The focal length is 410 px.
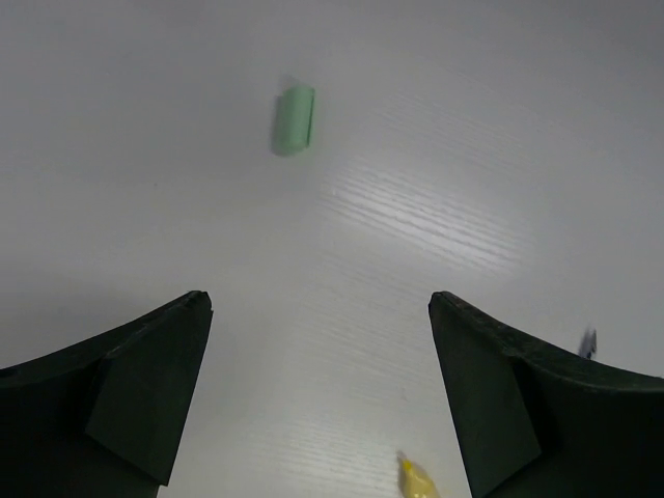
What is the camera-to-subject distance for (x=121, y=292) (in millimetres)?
254

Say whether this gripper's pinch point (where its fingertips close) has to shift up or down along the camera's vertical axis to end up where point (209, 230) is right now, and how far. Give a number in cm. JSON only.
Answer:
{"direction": "up", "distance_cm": 3.2}

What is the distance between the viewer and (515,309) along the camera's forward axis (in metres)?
0.313

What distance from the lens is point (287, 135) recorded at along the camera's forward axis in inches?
10.45

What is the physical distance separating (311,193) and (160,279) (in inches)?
4.47

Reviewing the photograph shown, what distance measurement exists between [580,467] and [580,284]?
0.307 m

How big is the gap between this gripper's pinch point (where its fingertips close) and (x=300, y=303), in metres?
0.131

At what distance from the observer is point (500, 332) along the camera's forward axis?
0.328ft

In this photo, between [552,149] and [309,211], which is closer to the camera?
[309,211]

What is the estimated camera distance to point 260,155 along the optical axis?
0.887ft

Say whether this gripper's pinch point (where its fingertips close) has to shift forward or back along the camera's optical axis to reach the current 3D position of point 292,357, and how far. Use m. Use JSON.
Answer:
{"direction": "forward", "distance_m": 0.128}

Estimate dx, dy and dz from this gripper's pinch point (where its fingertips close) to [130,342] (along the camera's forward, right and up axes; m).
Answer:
(-0.055, -0.042, -0.004)

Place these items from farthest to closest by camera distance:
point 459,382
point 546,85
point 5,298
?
point 546,85, point 5,298, point 459,382

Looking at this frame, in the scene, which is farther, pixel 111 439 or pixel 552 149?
pixel 552 149

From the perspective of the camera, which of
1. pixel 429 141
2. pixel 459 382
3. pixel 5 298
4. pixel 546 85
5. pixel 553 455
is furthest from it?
pixel 546 85

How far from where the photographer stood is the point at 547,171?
31.8 cm

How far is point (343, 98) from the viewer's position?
0.282 m

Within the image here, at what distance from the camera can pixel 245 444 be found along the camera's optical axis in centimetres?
27.2

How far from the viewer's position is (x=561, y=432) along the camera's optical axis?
0.213ft

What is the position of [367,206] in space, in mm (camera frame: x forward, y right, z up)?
(287, 23, 34)

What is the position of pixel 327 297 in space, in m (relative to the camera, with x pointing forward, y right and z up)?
(0.282, -0.005, -0.029)

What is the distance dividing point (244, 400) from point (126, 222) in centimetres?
13.9

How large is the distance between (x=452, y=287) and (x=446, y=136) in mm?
112

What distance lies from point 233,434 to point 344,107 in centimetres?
23.5

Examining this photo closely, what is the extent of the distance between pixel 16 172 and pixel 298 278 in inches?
7.15

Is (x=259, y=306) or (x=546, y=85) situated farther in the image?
(x=546, y=85)

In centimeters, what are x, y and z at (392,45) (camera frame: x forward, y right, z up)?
(28.9, 4.1, 15.0)
